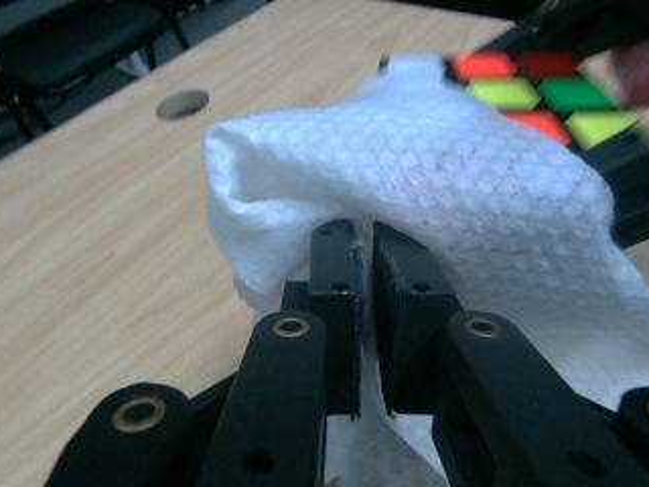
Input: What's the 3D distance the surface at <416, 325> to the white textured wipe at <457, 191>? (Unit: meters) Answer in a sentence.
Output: The real-world distance between the surface at <416, 325> and the white textured wipe at <457, 191> is approximately 0.030 m.
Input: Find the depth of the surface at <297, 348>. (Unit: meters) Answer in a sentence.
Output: In this image, the depth of the surface at <297, 348> is roughly 0.067 m.
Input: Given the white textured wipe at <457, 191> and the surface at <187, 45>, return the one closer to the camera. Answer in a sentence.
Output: The white textured wipe at <457, 191> and the surface at <187, 45> differ in depth, and the closer of them is the white textured wipe at <457, 191>.
